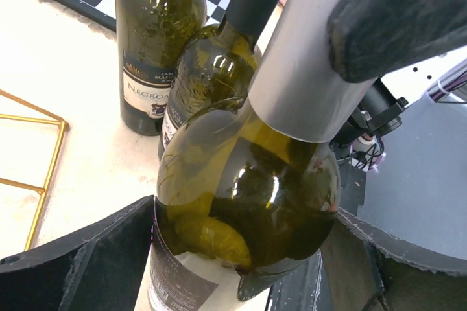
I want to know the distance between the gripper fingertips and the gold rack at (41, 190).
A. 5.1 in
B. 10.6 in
B.
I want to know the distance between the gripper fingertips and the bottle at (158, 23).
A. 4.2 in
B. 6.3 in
B.
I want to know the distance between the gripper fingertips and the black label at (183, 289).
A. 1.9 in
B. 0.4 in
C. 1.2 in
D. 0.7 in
A.
